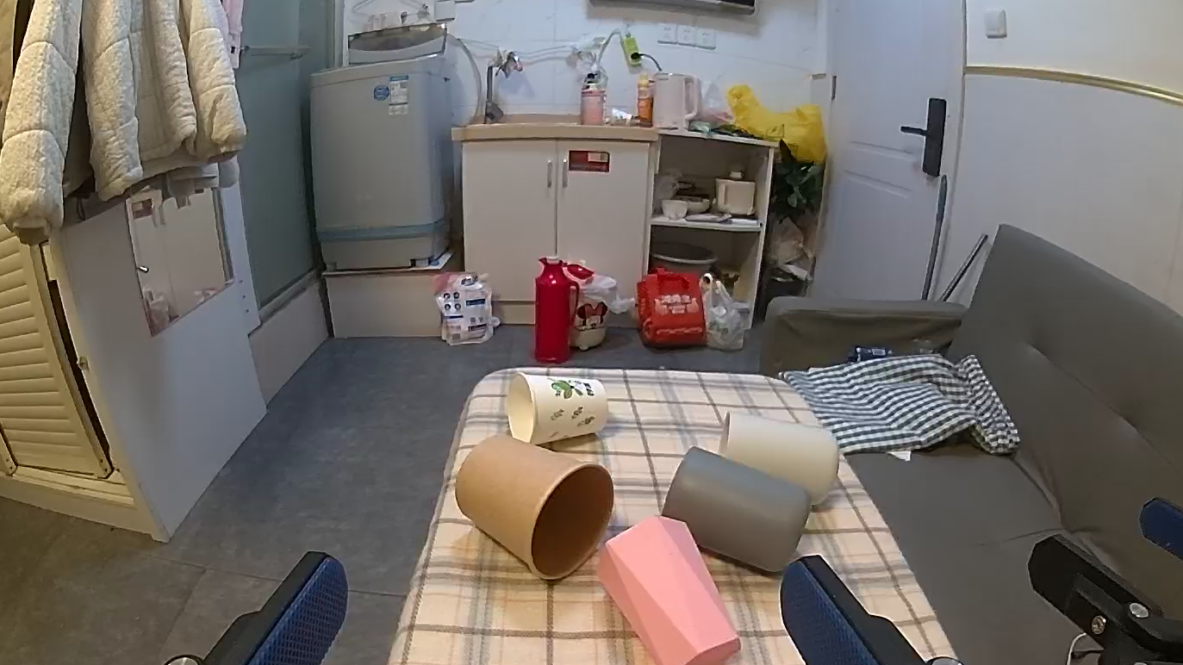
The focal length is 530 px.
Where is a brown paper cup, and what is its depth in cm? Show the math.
Location: (521, 500)
Opposite edges: (498, 542), (569, 456)
Size in pixels = √((569 - 498)² + (542 - 456)²) = 112 px
Physical size ≈ 7.6 cm
Distance from the camera = focal length · physical size / size in pixels = 530 · 7.6 / 112 = 36.0 cm
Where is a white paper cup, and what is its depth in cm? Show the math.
Location: (545, 407)
Opposite edges: (506, 406), (608, 415)
Size in pixels = √((608 - 506)² + (415 - 406)²) = 102 px
Physical size ≈ 9.9 cm
Distance from the camera = focal length · physical size / size in pixels = 530 · 9.9 / 102 = 51.4 cm
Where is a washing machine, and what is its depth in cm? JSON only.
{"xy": [377, 111], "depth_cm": 158.3}
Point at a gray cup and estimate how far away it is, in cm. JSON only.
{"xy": [746, 516], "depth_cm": 35.5}
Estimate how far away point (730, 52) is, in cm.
185.6
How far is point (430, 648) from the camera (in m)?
0.313
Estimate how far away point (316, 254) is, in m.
1.905
